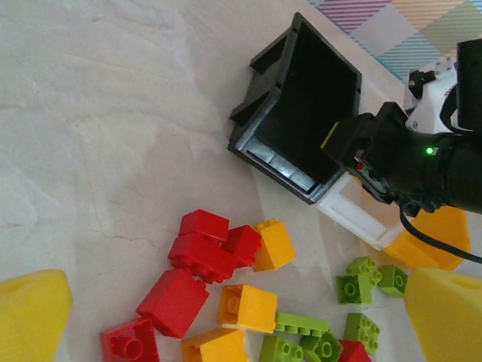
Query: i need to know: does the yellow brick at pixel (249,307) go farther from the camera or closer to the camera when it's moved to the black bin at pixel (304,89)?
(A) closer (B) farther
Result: B
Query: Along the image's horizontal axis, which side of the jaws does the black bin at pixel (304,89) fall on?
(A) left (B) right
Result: B
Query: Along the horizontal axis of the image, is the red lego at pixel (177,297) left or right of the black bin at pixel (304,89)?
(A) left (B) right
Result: A
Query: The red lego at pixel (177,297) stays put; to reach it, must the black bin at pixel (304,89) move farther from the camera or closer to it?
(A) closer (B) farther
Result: A
